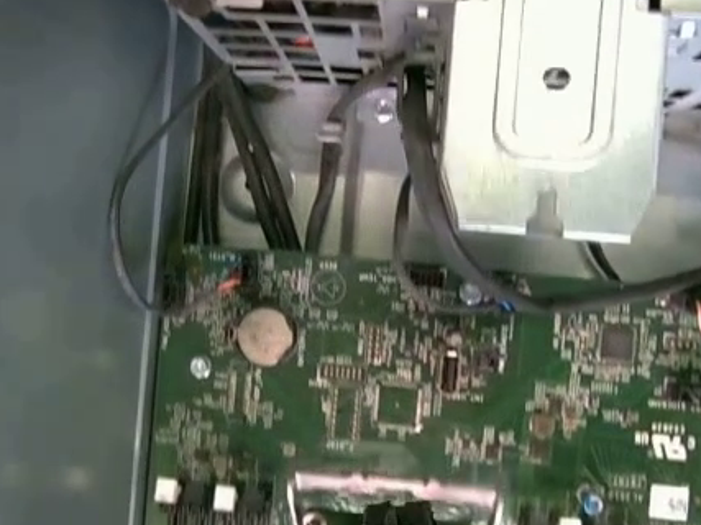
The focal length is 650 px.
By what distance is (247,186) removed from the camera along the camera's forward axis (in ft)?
0.818

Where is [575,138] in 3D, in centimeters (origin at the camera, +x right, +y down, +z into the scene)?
(5.1, -2.8, 14.6)

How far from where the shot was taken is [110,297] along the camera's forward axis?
0.203 m

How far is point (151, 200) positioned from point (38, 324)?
0.075 m

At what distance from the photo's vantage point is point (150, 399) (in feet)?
0.784

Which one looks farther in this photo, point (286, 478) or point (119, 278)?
point (286, 478)

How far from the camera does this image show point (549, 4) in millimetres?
146

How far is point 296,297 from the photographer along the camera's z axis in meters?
0.235

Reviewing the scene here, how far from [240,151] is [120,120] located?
0.180 ft

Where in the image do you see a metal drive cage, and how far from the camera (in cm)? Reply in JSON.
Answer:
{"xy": [550, 54], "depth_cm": 14.6}

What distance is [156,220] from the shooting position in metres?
0.231

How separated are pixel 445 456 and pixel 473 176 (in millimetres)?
120

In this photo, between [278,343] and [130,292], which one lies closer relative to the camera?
[130,292]

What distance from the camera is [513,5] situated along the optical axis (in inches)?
5.79

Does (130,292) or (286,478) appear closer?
(130,292)

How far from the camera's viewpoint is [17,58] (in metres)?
0.143

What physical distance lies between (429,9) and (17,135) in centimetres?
10.1

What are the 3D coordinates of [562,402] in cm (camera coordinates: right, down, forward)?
(7.4, 4.9, 22.6)
